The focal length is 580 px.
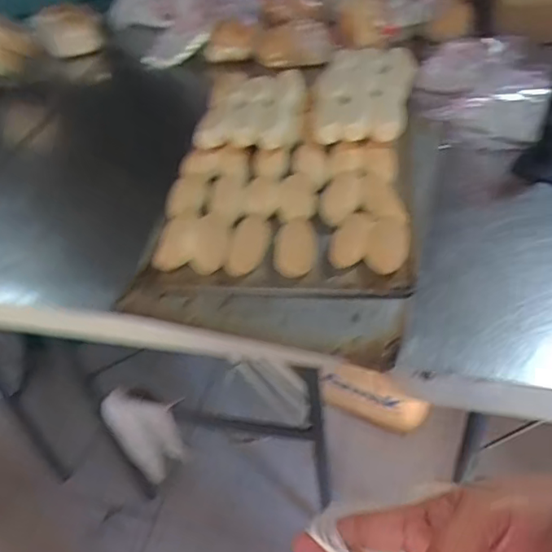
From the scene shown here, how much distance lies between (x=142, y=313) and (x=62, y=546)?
0.806m

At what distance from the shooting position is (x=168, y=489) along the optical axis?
3.877 feet

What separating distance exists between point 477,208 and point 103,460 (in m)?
0.948

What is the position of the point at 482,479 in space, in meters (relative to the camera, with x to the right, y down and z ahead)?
(0.291, 0.288, 0.818)

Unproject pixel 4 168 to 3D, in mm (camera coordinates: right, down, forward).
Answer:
(-531, -210, 1134)

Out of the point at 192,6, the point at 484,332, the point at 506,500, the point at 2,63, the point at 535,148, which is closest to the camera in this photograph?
the point at 506,500

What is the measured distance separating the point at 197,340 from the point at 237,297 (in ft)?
0.220

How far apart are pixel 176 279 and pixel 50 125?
61.0 centimetres

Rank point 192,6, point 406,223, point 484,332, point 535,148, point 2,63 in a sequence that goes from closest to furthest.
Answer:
1. point 484,332
2. point 406,223
3. point 535,148
4. point 2,63
5. point 192,6

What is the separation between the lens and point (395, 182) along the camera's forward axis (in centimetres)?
75.2

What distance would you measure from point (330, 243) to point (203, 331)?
18.9 cm

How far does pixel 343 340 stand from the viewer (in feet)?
1.978

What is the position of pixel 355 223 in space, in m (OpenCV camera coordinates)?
(0.094, -0.062, 0.683)

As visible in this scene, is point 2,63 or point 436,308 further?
point 2,63

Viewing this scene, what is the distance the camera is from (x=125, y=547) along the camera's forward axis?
122.6cm

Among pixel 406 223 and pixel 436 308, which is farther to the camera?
pixel 406 223

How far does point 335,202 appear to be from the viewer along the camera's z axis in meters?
0.787

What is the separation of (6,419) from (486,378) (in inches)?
41.31

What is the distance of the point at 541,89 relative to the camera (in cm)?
92.4

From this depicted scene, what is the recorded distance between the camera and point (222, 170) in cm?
83.1

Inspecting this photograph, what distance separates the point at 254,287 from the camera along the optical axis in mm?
674

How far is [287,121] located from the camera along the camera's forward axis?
32.19 inches

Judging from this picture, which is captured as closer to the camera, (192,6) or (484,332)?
(484,332)
